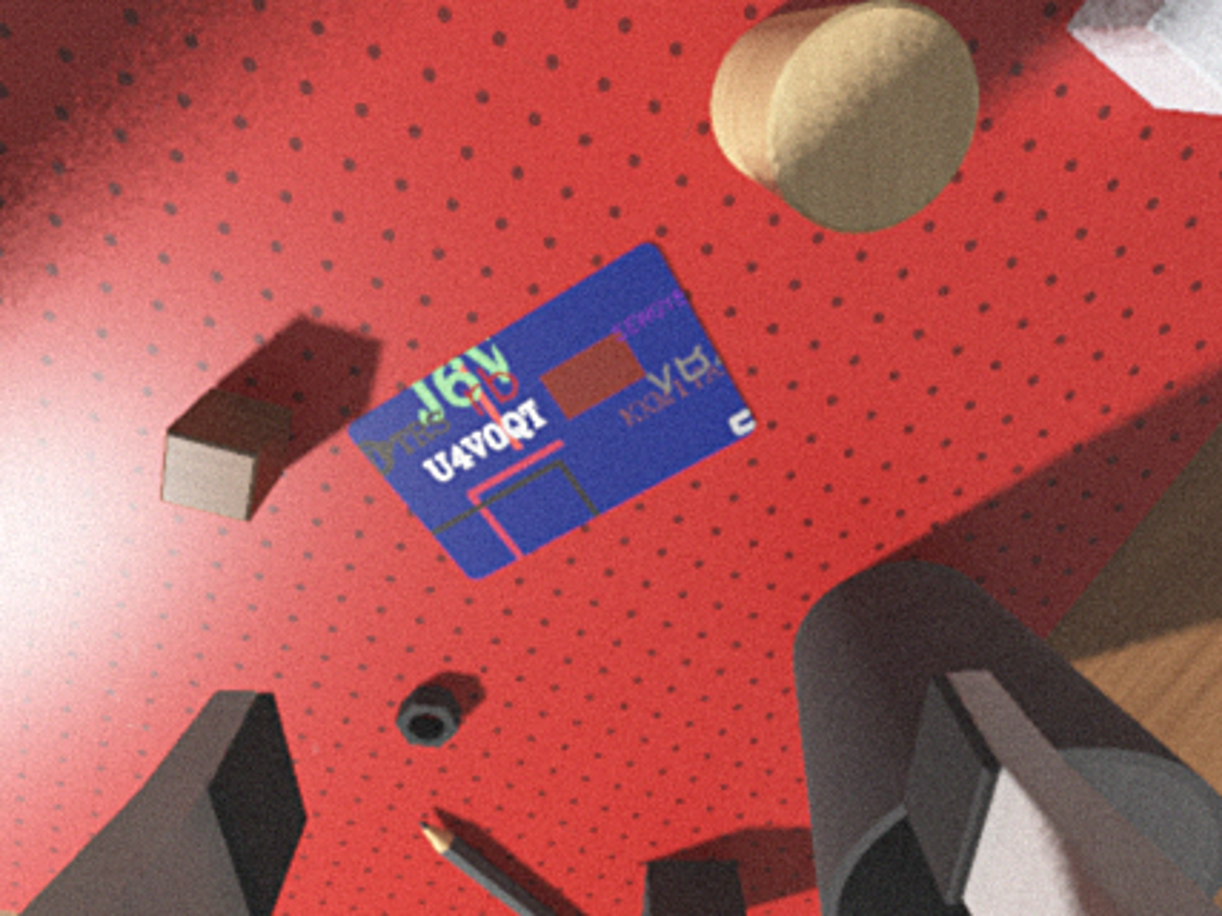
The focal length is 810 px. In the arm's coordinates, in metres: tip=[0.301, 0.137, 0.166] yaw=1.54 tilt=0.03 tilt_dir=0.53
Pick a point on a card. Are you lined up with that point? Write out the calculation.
Card: at (556, 416)
Going straight down, the gripper lands at: (591, 436)
Gap right in the picture ~ -0.008 m
Gap up in the picture ~ 0.006 m
Picture right, in the arm's axes = (cos(yaw), sin(yaw)) = (cos(1.54), sin(1.54)) = (0.031, 1.000)
Picture up, in the arm's axes = (-sin(yaw), cos(yaw)) = (-1.000, 0.031)
Move = gap right * picture right + gap up * picture up = -0.008 * (0.031, 1.000) + 0.006 * (-1.000, 0.031) = (-0.006, -0.008) m
New position = tip + move = (0.301, 0.137) + (-0.006, -0.008) = (0.295, 0.129) m
Distance to move = sqrt((-0.006)**2 + (-0.008)**2) = 0.010 m
Lined up (within 0.02 m)? 0.010 < 0.02, so yes
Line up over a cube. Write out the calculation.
Cube: at (1209, 21)
Going straight down, the gripper lands at: (591, 436)
Gap right in the picture ~ 0.106 m
Gap up in the picture ~ 0.086 m
Picture right, in the arm's axes = (cos(yaw), sin(yaw)) = (cos(1.54), sin(1.54)) = (0.031, 1.000)
Picture up, in the arm's axes = (-sin(yaw), cos(yaw)) = (-1.000, 0.031)
Move = gap right * picture right + gap up * picture up = 0.106 * (0.031, 1.000) + 0.086 * (-1.000, 0.031) = (-0.083, 0.109) m
New position = tip + move = (0.301, 0.137) + (-0.083, 0.109) = (0.218, 0.246) m
Distance to move = sqrt((-0.083)**2 + 0.109**2) = 0.137 m
Lined up to begin with (within 0.02 m)? 0.137 >= 0.02, so no
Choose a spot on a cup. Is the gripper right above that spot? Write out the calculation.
Cup: at (868, 745)
Going straight down, the gripper lands at: (591, 436)
Gap right in the picture ~ 0.056 m
Gap up in the picture ~ -0.045 m
Picture right, in the arm's axes = (cos(yaw), sin(yaw)) = (cos(1.54), sin(1.54)) = (0.031, 1.000)
Picture up, in the arm's axes = (-sin(yaw), cos(yaw)) = (-1.000, 0.031)
Move = gap right * picture right + gap up * picture up = 0.056 * (0.031, 1.000) + (-0.045) * (-1.000, 0.031) = (0.047, 0.055) m
New position = tip + move = (0.301, 0.137) + (0.047, 0.055) = (0.348, 0.192) m
Distance to move = sqrt(0.047**2 + 0.055**2) = 0.072 m
Lined up (within 0.02 m)? 0.072 >= 0.02, so no
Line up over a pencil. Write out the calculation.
Pencil: at (522, 900)
Going straight down, the gripper lands at: (591, 436)
Gap right in the picture ~ -0.028 m
Gap up in the picture ~ -0.172 m
Picture right, in the arm's axes = (cos(yaw), sin(yaw)) = (cos(1.54), sin(1.54)) = (0.031, 1.000)
Picture up, in the arm's axes = (-sin(yaw), cos(yaw)) = (-1.000, 0.031)
Move = gap right * picture right + gap up * picture up = -0.028 * (0.031, 1.000) + (-0.172) * (-1.000, 0.031) = (0.171, -0.033) m
New position = tip + move = (0.301, 0.137) + (0.171, -0.033) = (0.472, 0.104) m
Distance to move = sqrt(0.171**2 + (-0.033)**2) = 0.174 m
Lined up to begin with (within 0.02 m)? 0.174 >= 0.02, so no
